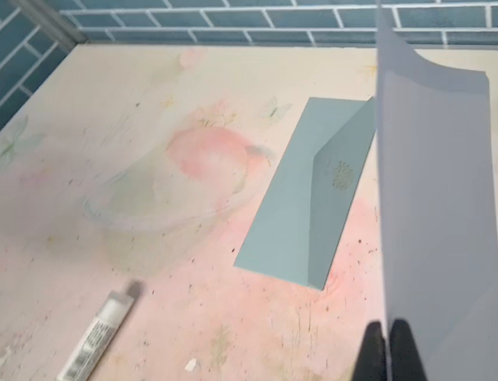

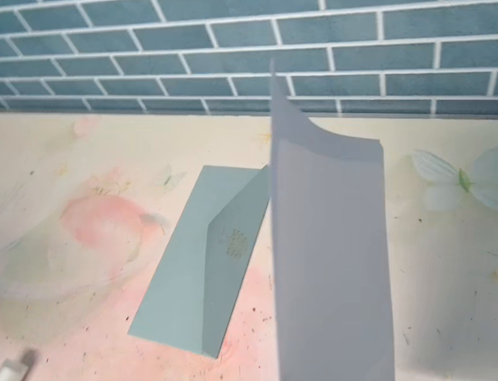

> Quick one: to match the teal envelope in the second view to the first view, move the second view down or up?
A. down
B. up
B.
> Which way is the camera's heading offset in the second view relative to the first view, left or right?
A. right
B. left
A.
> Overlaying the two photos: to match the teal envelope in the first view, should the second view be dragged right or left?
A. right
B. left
A.
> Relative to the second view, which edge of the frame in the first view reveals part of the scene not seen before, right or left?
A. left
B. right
A.
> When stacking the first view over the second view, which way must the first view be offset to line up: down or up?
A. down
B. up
A.
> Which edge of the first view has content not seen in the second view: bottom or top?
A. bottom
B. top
A.
